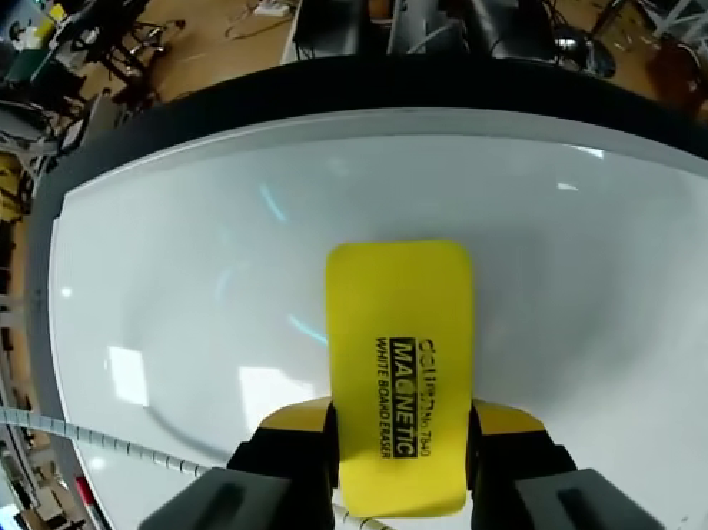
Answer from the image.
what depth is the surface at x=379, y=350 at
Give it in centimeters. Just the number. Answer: 8.7
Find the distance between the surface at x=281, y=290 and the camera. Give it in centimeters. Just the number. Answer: 13.2
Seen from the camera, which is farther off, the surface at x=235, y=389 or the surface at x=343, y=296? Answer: surface at x=235, y=389
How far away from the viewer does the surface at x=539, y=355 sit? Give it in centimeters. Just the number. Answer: 10.8
